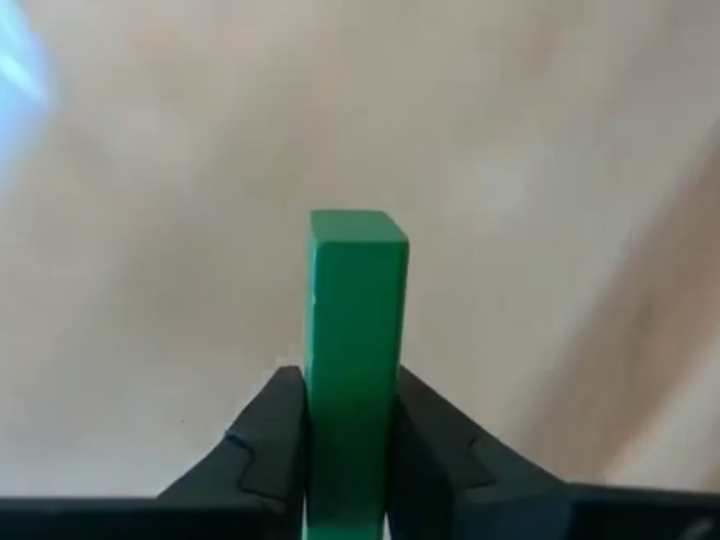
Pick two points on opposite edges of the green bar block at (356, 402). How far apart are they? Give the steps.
True size ~ 1.4 cm
Edges: (308, 401), (393, 404)
Size in pixels = sqrt((393 - 308)**2 + (404 - 401)**2) = 85 px
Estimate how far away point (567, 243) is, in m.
0.187
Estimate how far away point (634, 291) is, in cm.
18.7
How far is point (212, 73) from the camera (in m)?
0.190
